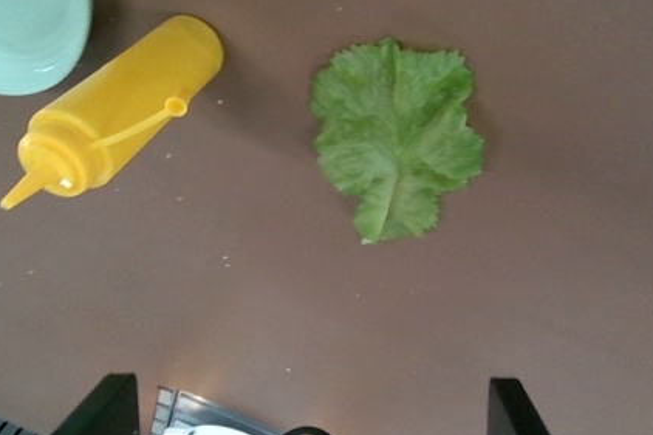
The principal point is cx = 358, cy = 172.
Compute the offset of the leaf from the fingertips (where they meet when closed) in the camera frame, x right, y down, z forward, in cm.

(3.6, -7.8, 24.0)

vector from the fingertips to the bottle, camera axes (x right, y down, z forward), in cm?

(-11.8, -8.2, 12.7)

